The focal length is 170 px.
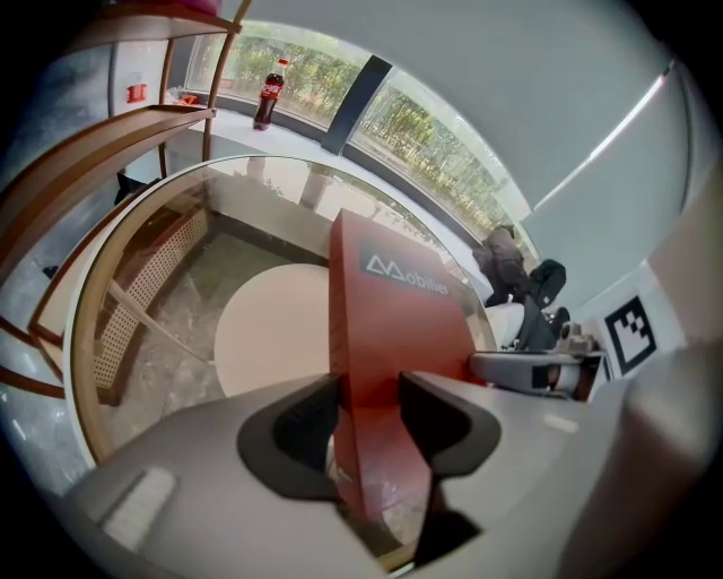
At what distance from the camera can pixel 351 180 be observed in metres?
0.33

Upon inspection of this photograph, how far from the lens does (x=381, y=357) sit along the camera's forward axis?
0.396 ft

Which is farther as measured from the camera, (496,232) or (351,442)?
(496,232)

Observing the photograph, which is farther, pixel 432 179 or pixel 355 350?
pixel 432 179

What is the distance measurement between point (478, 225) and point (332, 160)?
80.2 centimetres

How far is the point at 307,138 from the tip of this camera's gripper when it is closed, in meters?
0.77

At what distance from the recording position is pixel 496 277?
0.69 meters

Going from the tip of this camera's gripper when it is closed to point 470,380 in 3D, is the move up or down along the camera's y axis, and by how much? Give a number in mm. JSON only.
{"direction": "down", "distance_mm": 41}

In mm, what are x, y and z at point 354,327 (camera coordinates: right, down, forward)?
(-9, 28, 121)

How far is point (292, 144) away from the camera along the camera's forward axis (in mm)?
415

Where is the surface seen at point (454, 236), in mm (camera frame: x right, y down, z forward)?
(438, -258, 767)

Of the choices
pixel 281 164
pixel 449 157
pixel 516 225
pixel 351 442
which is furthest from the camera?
pixel 516 225

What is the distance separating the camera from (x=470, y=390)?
70 millimetres

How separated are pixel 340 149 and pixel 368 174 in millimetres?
140

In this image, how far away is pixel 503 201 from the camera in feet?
2.16

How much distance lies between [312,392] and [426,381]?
6.4cm

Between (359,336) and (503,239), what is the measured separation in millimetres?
920

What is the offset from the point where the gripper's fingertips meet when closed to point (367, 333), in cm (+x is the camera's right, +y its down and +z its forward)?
(-0.7, -2.0, 1.4)

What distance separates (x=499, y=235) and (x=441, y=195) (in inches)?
14.17

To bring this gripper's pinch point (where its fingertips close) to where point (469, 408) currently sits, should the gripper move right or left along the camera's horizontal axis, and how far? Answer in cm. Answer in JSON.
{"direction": "right", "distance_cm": 3.6}

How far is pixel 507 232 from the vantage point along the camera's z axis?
700 mm

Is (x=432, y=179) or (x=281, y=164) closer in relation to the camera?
(x=281, y=164)

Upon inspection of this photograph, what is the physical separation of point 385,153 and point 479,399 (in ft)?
2.72

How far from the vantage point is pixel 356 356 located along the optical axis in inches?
4.48

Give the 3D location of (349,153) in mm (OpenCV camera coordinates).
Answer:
(-64, -521, 548)

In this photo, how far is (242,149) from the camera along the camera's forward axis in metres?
0.31

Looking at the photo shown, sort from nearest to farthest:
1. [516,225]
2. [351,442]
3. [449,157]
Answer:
[351,442] < [449,157] < [516,225]
